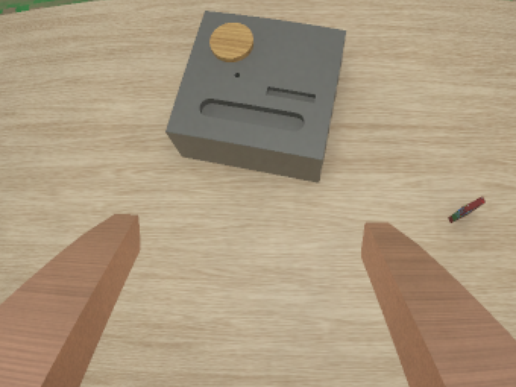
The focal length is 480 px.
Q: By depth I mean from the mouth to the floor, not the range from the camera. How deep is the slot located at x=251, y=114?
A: 10 mm
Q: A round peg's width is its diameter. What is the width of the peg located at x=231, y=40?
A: 41 mm
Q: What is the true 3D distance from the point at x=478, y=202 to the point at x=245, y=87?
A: 234 mm
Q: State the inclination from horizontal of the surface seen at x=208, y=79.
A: 0 degrees
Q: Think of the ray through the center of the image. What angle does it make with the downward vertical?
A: 16 degrees
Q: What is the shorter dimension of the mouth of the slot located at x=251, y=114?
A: 18 mm
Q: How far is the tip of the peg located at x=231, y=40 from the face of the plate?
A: 7 mm
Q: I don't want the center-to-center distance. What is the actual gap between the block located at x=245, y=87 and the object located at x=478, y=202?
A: 132 mm
